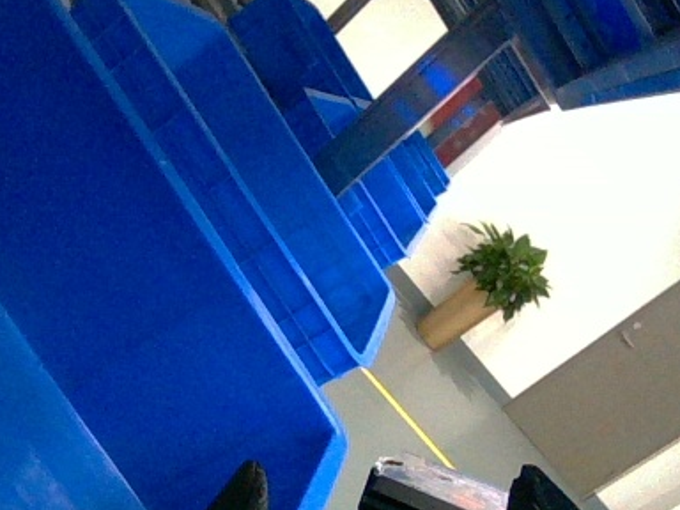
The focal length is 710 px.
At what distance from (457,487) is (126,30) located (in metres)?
0.601

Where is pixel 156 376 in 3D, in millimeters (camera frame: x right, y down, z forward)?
(-131, 87, 497)

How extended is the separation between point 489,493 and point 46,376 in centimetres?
45.0

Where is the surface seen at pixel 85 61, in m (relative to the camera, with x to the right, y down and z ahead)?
(-0.165, -0.125, 0.468)

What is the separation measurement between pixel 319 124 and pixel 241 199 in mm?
543

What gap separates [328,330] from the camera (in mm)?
646

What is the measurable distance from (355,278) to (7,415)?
54.1 cm

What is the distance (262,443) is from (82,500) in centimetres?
12.9

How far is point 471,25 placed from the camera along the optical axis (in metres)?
0.980

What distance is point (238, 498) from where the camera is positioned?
8.4 centimetres

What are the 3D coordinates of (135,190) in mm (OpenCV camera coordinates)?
(-138, -43, 479)

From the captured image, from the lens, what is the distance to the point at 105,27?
636mm

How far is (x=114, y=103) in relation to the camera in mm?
471

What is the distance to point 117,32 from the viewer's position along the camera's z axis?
0.634 m

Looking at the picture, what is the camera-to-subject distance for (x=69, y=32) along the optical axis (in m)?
0.469

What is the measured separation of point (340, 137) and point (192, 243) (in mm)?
608

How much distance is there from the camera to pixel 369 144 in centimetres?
105.2

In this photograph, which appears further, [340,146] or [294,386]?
[340,146]

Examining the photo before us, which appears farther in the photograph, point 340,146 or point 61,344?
point 340,146

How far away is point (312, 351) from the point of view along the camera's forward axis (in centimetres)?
65.0
